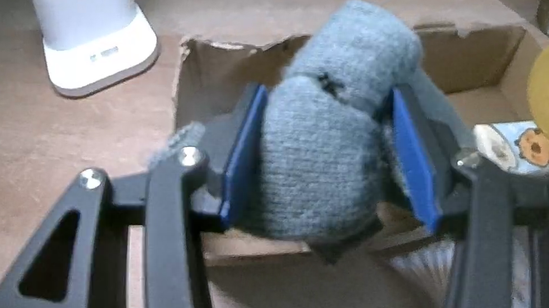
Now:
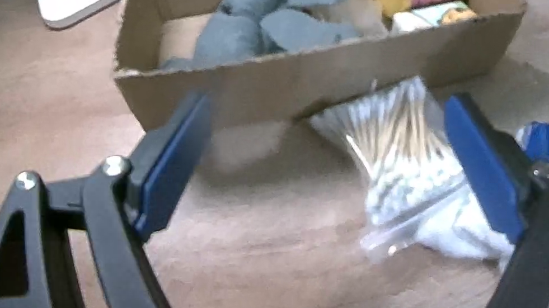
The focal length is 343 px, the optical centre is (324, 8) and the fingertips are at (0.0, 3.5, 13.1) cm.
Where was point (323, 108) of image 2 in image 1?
[409, 250]
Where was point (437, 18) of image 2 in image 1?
[515, 138]
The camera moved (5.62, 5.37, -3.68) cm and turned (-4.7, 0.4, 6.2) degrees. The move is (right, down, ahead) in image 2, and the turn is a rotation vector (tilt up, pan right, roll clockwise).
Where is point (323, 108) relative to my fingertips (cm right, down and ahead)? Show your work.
Match in image 1: (409, 250)
Lens distortion: too large to triangulate
Depth ≈ 20.7 cm
Right of the camera ≈ -0.1 cm
Down from the camera ≈ 6.2 cm
From the fingertips = (right, down, depth) − fingertips = (-0.1, 6.2, 20.7) − (0.0, 3.5, 13.1) = (-0.1, 2.7, 7.6) cm
Would the fingertips close on that exact spot? no
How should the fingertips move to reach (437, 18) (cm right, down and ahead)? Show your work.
Match in image 1: (515, 138)
Lens distortion: too large to triangulate
Depth ≈ 24.3 cm
Right of the camera ≈ 8.4 cm
Down from the camera ≈ 0.7 cm
From the fingertips = (right, down, depth) − fingertips = (8.4, 0.7, 24.3) − (0.0, 3.5, 13.1) = (8.4, -2.8, 11.2) cm
Would the fingertips close on that exact spot? no
